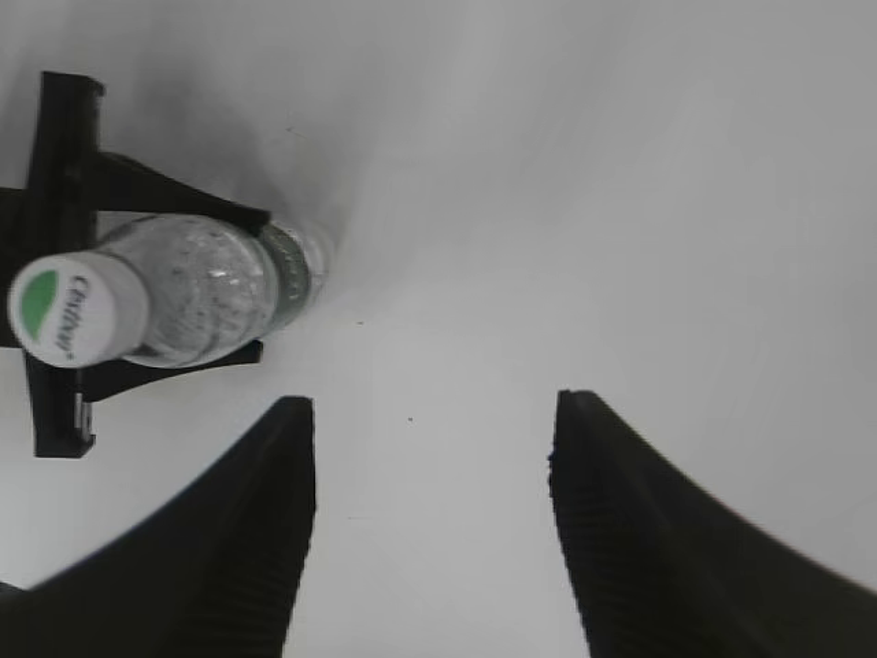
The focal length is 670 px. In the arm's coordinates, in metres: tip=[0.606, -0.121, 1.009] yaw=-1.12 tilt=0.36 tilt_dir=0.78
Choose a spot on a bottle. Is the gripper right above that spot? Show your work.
Bottle: at (221, 288)
Spot straight below the gripper: (480, 314)
Offset right in the picture: about -0.095 m
Offset up in the picture: about 0.019 m
Picture right, in the arm's axes = (cos(yaw), sin(yaw)) = (cos(-1.12), sin(-1.12)) = (0.436, -0.900)
Picture up, in the arm's axes = (-sin(yaw), cos(yaw)) = (0.900, 0.436)
Move = offset right * picture right + offset up * picture up = -0.095 * (0.436, -0.900) + 0.019 * (0.900, 0.436) = (-0.024, 0.094) m
Goal = tip + move = (0.606, -0.121) + (-0.024, 0.094) = (0.582, -0.027) m
Length of the move = sqrt((-0.024)^2 + 0.094^2) = 0.097 m
Lined up (within 0.02 m)? 0.097 >= 0.02, so no
